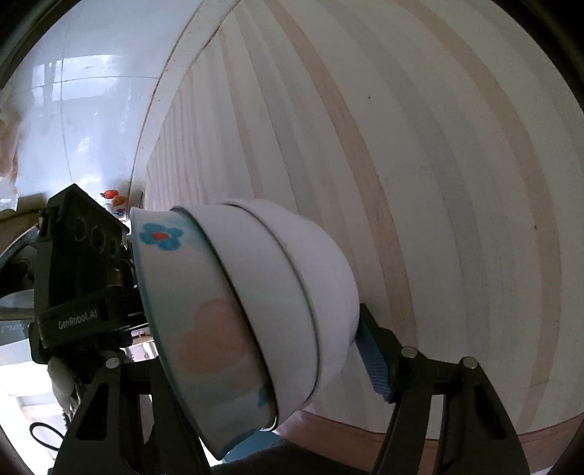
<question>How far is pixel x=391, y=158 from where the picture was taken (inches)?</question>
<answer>About 3.4 inches.</answer>
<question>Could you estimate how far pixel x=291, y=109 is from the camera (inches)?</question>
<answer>About 4.7 inches.</answer>
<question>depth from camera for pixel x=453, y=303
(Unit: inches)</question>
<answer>About 3.0 inches.</answer>
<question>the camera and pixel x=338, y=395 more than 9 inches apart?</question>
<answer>No.</answer>
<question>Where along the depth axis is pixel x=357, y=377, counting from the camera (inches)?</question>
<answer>About 4.7 inches.</answer>
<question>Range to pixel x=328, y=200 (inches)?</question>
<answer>About 4.5 inches.</answer>
